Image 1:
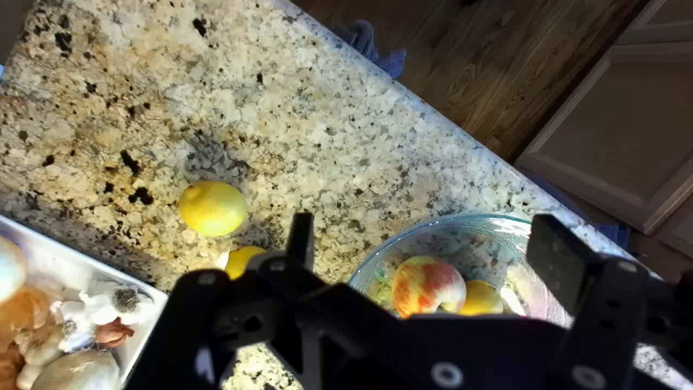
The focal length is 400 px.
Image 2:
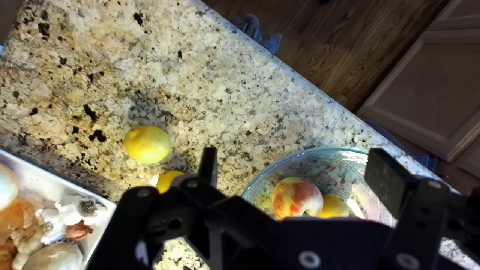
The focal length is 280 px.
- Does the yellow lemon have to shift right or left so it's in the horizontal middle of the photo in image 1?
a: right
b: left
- a
